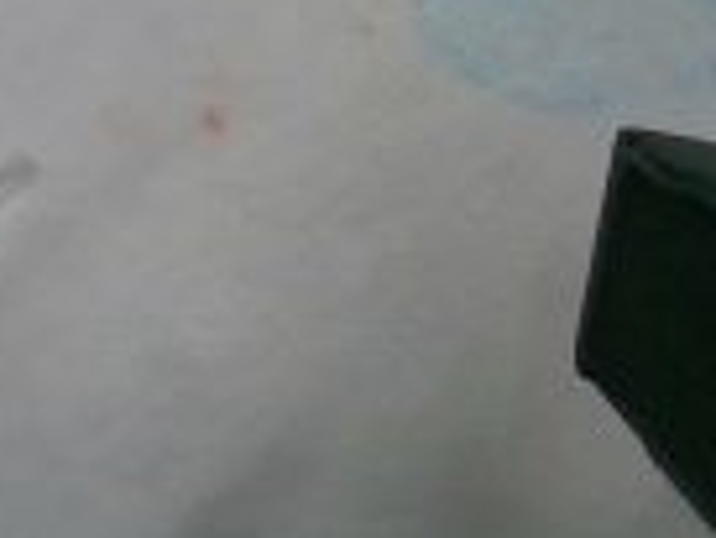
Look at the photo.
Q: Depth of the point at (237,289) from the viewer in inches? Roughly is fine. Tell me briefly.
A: Somewhere near 5 in.
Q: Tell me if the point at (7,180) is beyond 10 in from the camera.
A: No.
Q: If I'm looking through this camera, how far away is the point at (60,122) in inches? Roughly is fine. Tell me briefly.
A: Somewhere near 6 in.
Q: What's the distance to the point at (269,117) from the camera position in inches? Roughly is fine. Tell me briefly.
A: The depth is 6 in.
